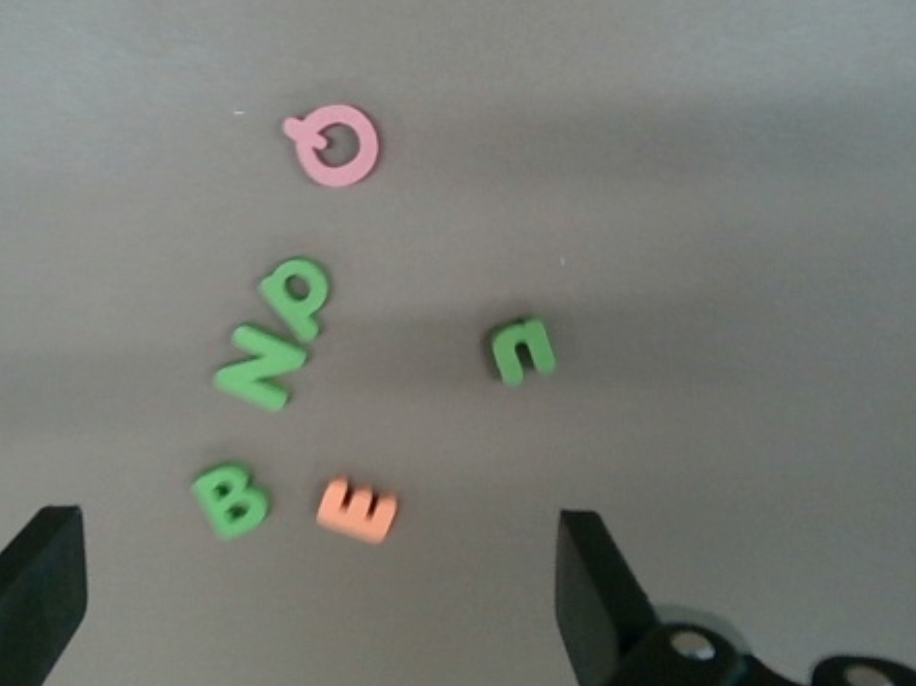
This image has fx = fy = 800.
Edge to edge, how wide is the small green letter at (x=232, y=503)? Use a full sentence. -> In reality, the small green letter at (x=232, y=503) is 2.5cm wide.
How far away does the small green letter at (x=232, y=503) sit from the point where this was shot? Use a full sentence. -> The camera sees the small green letter at (x=232, y=503) at a depth of 35.4cm.
